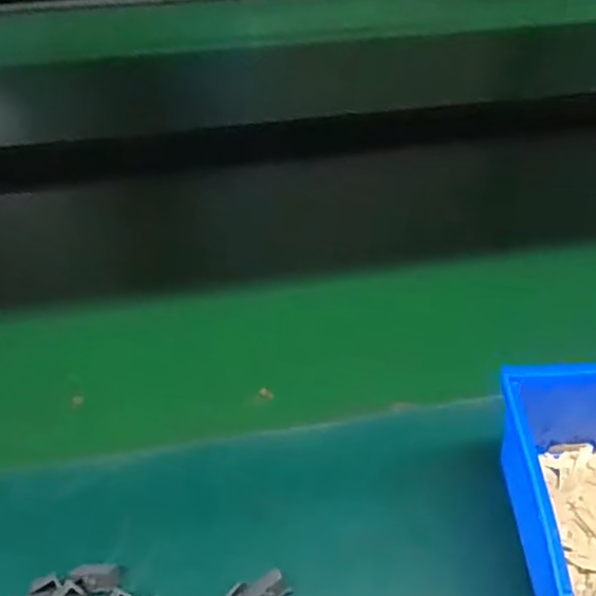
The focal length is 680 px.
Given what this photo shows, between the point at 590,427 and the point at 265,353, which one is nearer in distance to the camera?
the point at 590,427

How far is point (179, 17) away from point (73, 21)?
0.457 ft

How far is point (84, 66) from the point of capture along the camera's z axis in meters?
1.022

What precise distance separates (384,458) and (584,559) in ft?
0.385

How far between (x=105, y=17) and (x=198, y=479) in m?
0.797

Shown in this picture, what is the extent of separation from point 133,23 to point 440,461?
2.777ft

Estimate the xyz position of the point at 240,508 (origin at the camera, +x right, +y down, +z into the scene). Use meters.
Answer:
(-0.031, 0.113, 0.355)

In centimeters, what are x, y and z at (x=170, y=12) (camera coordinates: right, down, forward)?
(-16.9, -38.4, 101.6)

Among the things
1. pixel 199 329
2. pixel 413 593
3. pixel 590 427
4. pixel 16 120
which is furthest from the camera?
pixel 16 120

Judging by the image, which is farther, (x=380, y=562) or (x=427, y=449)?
(x=427, y=449)

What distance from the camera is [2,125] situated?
3.336ft

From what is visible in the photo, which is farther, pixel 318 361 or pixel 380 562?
pixel 318 361

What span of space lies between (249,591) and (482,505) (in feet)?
0.405

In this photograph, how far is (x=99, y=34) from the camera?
1002 millimetres

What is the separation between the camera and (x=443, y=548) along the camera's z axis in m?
0.320

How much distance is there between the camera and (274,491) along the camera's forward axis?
361mm

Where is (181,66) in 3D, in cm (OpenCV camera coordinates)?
(-16.7, -33.5, 108.2)

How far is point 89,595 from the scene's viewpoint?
0.318 meters

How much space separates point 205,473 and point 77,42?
0.796m

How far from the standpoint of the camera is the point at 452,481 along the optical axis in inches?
13.59

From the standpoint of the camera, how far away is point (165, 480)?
367mm

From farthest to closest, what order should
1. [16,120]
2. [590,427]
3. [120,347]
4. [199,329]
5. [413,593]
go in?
[16,120] → [199,329] → [120,347] → [590,427] → [413,593]

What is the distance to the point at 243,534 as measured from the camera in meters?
0.344
